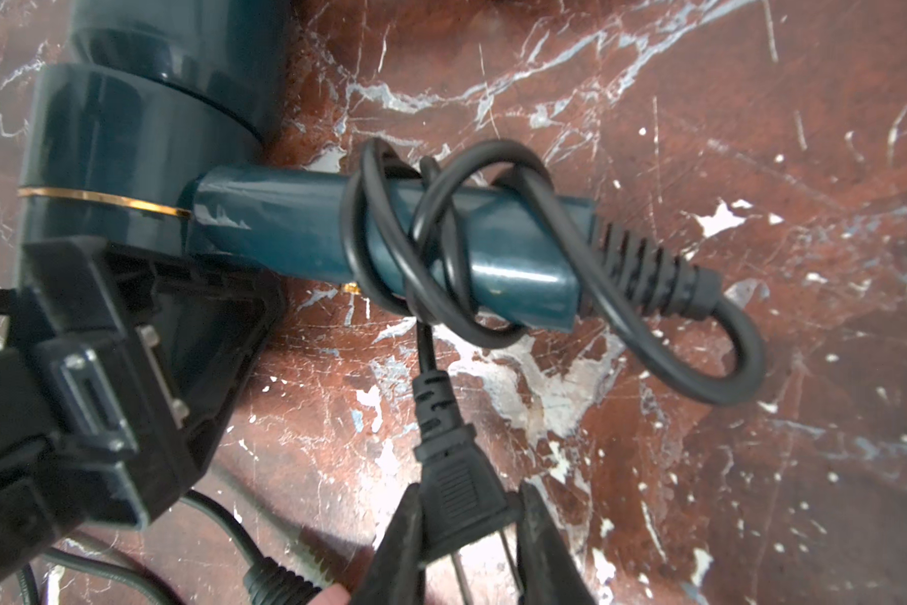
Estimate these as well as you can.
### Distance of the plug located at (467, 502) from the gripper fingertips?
Around 0.016 meters

